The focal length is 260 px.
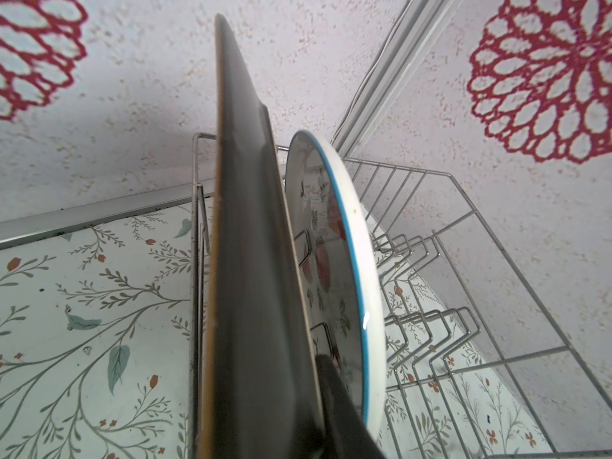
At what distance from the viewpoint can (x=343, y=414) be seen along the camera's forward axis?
67 millimetres

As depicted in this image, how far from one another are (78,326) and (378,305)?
24.3 cm

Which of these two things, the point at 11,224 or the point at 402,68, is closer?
the point at 11,224

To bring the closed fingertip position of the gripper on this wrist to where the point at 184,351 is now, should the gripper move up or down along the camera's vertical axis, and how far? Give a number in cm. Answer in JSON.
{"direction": "down", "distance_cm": 5.3}

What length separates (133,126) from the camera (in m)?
0.252

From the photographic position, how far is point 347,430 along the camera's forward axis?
0.205 ft

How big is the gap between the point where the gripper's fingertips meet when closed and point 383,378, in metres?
0.039

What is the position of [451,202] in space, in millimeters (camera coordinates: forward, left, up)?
(413, -224, 39)

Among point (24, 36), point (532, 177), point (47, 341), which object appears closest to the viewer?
point (24, 36)

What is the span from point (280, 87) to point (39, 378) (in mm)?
353

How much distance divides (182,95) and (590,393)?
23.68 inches

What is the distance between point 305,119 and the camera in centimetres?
40.9

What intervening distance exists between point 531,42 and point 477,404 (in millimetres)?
398

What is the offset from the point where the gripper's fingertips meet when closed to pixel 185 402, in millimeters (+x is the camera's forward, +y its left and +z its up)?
(111, 92, -84)

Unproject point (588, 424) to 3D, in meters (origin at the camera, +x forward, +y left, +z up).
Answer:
(0.367, -0.371, -0.240)

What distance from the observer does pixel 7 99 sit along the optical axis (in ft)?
0.587

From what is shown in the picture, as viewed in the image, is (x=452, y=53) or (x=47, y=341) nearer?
(x=47, y=341)

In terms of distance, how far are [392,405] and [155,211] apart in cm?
32.6

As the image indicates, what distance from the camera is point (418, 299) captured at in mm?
376

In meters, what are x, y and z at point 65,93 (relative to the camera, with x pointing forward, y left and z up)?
(0.198, 0.200, 0.105)

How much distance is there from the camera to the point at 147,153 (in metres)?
0.284

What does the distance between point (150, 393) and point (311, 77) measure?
0.374 meters

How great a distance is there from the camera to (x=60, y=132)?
21.5 centimetres

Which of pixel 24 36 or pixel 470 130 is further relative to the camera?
pixel 470 130

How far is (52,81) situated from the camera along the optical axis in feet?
0.614

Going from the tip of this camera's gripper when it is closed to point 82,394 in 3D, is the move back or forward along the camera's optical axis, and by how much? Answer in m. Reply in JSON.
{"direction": "forward", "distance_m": 0.087}

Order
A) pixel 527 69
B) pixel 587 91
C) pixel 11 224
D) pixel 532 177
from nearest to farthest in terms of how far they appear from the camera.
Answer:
1. pixel 11 224
2. pixel 587 91
3. pixel 527 69
4. pixel 532 177
